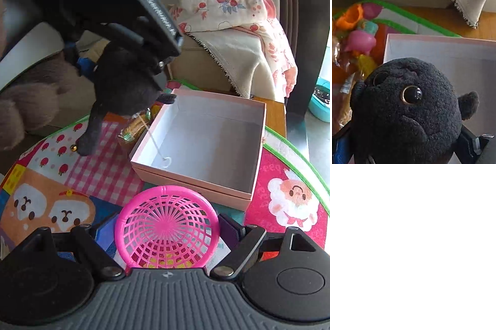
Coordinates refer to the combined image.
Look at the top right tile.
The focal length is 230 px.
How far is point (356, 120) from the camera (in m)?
0.113
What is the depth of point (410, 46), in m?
0.374
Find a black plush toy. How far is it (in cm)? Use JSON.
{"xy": [407, 122], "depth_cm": 10.4}
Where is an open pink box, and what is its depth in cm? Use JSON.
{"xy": [482, 82], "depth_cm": 38.1}
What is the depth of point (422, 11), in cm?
44.8
